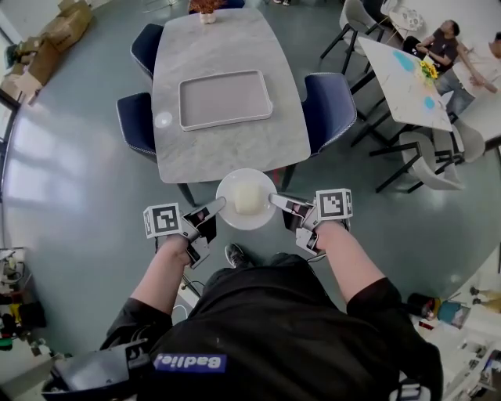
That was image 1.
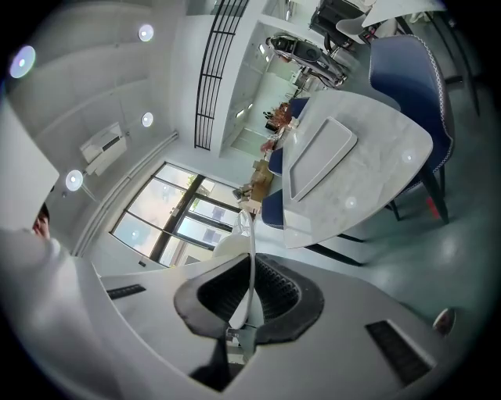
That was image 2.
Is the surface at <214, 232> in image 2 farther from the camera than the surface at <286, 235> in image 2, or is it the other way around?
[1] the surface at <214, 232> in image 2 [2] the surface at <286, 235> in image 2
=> [1] the surface at <214, 232> in image 2
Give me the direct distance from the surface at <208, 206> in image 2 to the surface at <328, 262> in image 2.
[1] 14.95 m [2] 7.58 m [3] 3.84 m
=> [3] 3.84 m
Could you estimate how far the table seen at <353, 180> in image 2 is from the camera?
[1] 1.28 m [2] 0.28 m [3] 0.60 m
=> [2] 0.28 m
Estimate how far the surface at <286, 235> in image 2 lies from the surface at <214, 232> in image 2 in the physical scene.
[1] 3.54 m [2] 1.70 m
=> [1] 3.54 m
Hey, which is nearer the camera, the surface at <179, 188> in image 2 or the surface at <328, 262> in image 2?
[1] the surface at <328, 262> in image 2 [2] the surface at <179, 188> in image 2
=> [1] the surface at <328, 262> in image 2
